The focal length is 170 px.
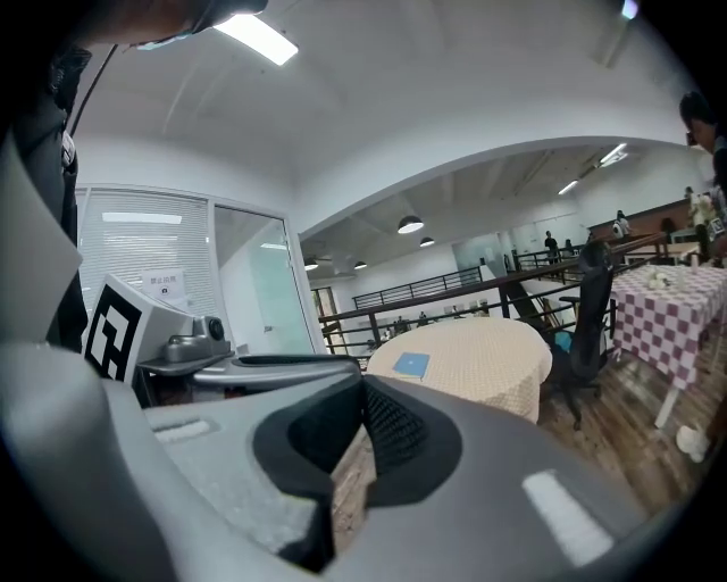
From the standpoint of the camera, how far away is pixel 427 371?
2.549 ft

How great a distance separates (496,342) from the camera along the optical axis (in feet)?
2.569

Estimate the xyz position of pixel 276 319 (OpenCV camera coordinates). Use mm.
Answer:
(-1113, 393, 2039)

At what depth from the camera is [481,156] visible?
1.311 m

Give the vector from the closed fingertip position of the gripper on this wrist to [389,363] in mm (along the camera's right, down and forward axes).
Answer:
(163, 394, 875)

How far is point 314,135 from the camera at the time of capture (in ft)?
7.156

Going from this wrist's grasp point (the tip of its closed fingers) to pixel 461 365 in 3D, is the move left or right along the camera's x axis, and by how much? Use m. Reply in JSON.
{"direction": "right", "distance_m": 0.481}

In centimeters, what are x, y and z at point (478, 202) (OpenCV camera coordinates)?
(475.4, -356.5, 580.7)

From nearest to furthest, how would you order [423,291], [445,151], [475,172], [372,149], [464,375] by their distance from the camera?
[464,375] → [445,151] → [372,149] → [475,172] → [423,291]

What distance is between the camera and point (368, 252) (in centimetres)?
750.4

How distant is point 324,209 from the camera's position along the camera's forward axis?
85.36 inches

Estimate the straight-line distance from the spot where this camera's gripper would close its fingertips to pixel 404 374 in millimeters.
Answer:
831

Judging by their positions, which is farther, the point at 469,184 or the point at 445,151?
the point at 469,184

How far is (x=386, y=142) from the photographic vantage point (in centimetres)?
172.6

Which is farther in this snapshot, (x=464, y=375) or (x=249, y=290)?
(x=249, y=290)

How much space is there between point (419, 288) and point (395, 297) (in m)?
1.200

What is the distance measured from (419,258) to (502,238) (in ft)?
12.445

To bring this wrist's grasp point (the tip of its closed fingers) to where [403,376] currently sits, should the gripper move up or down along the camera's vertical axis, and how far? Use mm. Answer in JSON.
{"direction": "down", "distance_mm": 386}

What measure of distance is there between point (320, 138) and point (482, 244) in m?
7.166

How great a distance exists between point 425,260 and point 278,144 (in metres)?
6.786

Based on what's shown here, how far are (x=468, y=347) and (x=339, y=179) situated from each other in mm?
2369

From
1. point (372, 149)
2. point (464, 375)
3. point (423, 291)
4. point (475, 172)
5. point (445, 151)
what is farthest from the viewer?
point (423, 291)

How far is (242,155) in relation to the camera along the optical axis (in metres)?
1.630

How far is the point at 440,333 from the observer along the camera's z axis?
1.207m

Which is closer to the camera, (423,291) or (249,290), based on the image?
(249,290)

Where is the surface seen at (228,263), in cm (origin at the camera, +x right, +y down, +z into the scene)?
(-141.8, -27.8, 152.2)

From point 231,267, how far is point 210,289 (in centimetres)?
38.7
